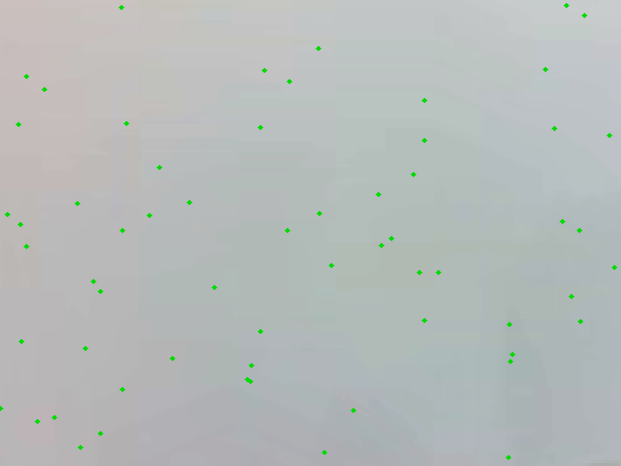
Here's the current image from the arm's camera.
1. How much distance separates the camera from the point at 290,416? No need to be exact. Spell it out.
Four hundred sixty-seven millimetres
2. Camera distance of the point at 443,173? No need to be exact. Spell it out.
Five hundred twelve millimetres
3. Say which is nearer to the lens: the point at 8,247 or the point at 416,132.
The point at 8,247
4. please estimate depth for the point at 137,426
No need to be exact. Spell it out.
Four hundred forty-two millimetres
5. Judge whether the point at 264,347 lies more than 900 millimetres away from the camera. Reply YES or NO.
NO
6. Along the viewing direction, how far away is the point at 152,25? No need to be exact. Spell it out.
Four hundred seventy-five millimetres
